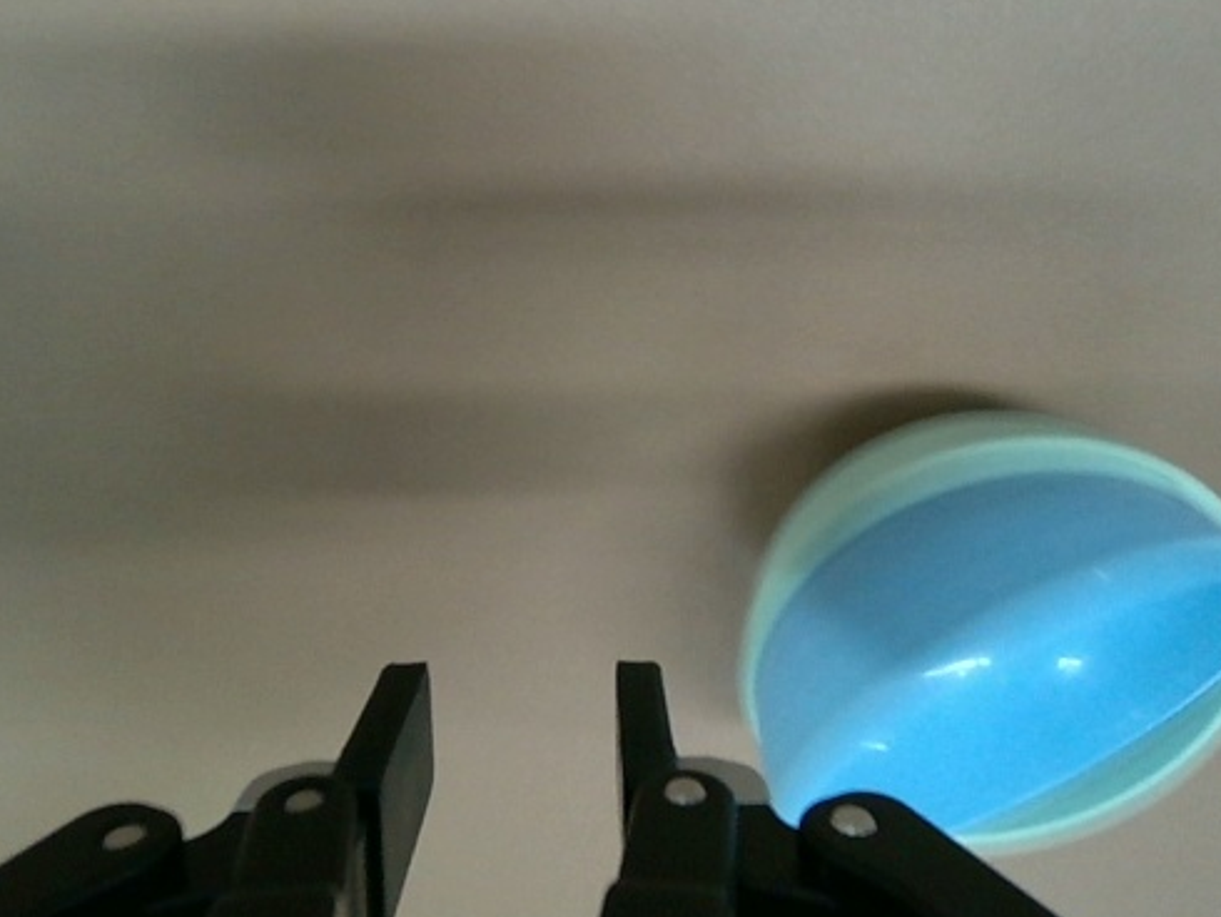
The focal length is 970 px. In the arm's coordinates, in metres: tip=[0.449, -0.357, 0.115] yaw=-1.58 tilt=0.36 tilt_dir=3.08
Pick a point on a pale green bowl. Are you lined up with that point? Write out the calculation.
Pale green bowl: pixel (900, 474)
Going straight down, the gripper lands at: (553, 383)
Offset right in the image: about 0.089 m
Offset up in the image: about -0.007 m
Image right, in the arm's axes = (cos(yaw), sin(yaw)) = (cos(-1.58), sin(-1.58)) = (-0.009, -1.000)
Image up, in the arm's axes = (-sin(yaw), cos(yaw)) = (1.000, -0.009)
Move = offset right * image right + offset up * image up = 0.089 * (-0.009, -1.000) + (-0.007) * (1.000, -0.009) = (-0.008, -0.089) m
Goal = tip + move = (0.449, -0.357) + (-0.008, -0.089) = (0.441, -0.446) m
Distance to move = sqrt((-0.008)^2 + (-0.089)^2) = 0.089 m
Lined up (within 0.02 m)? 0.089 >= 0.02, so no
